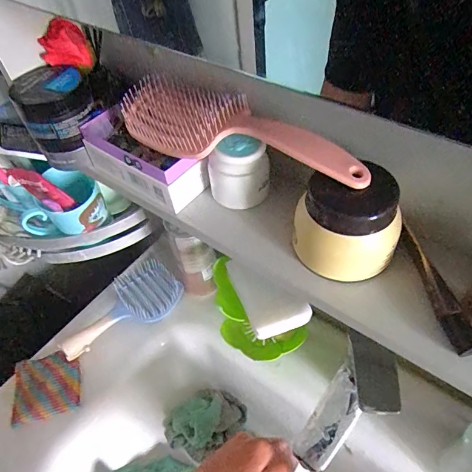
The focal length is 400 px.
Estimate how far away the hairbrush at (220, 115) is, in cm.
33.3
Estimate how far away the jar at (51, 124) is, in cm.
41.8
